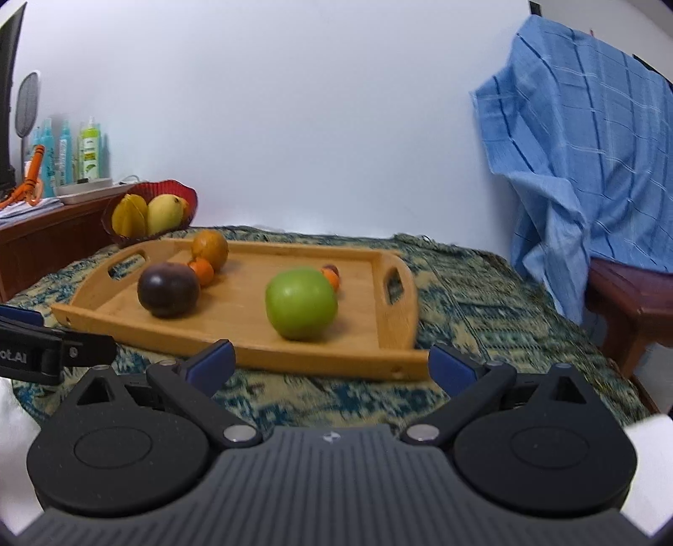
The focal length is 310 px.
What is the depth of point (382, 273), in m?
0.383
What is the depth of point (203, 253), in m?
0.359
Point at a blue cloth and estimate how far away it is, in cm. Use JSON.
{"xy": [576, 120], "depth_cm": 50.0}
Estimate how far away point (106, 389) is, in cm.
6.8
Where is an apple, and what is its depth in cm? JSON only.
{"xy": [302, 305], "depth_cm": 23.5}
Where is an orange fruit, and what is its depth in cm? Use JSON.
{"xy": [209, 245], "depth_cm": 36.3}
